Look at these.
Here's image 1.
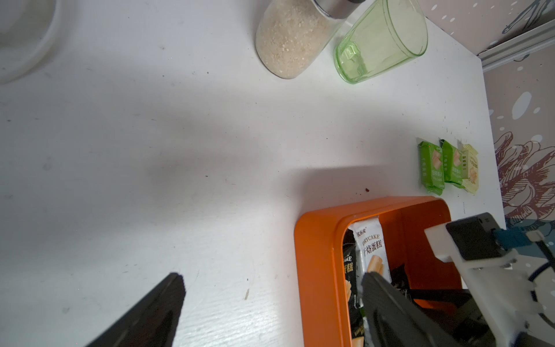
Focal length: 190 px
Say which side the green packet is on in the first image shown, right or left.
Right.
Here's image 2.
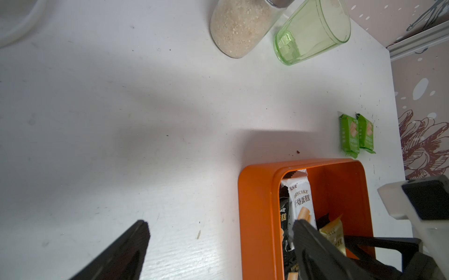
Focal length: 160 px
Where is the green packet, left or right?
Right.
